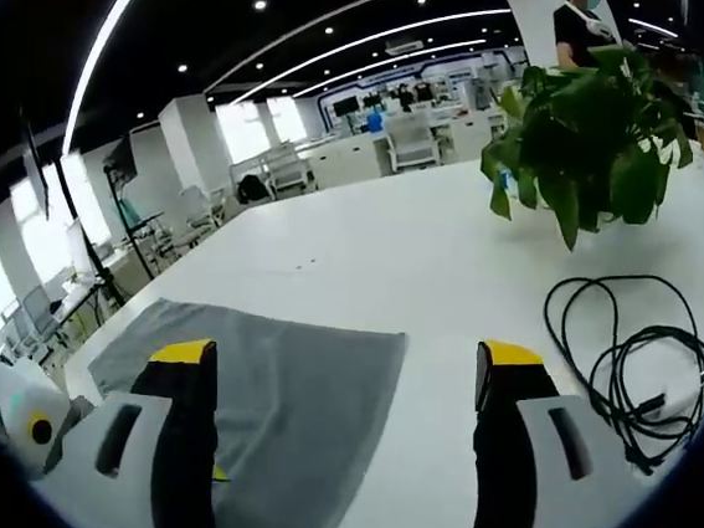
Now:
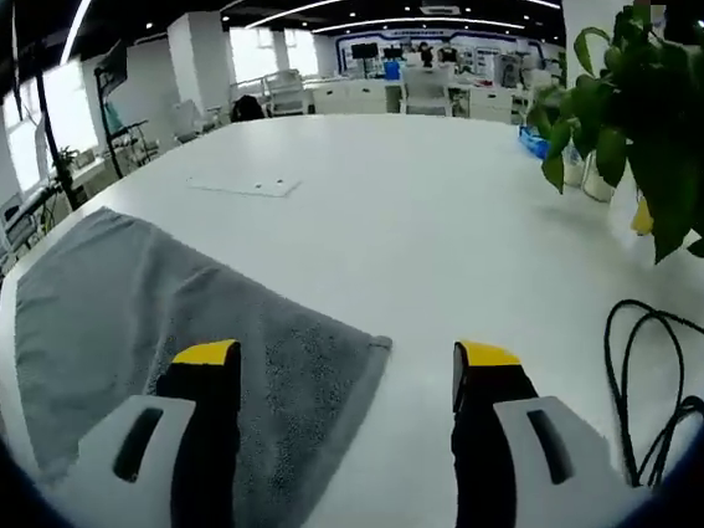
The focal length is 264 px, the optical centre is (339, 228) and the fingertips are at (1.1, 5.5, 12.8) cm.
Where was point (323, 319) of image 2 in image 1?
[358, 334]
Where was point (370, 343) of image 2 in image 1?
[393, 341]
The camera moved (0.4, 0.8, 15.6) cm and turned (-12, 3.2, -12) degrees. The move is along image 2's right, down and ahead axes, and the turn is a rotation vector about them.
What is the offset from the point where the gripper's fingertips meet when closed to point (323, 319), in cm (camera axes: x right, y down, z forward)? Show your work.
Same point in image 1: (358, 334)
Lens distortion: too large to triangulate
Depth ≈ 18.5 cm
Right of the camera ≈ -1.2 cm
Down from the camera ≈ 6.7 cm
From the fingertips = (right, down, depth) − fingertips = (-1.2, 6.7, 18.5) − (1.1, 5.5, 12.8) = (-2.3, 1.2, 5.7) cm
Between the fingers? no
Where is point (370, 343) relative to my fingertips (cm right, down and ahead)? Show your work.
Same point in image 1: (393, 341)
Lens distortion: too large to triangulate
Depth ≈ 16.5 cm
Right of the camera ≈ 2.1 cm
Down from the camera ≈ 7.8 cm
From the fingertips = (right, down, depth) − fingertips = (2.1, 7.8, 16.5) − (1.1, 5.5, 12.8) = (1.0, 2.3, 3.7) cm
Between the fingers? no
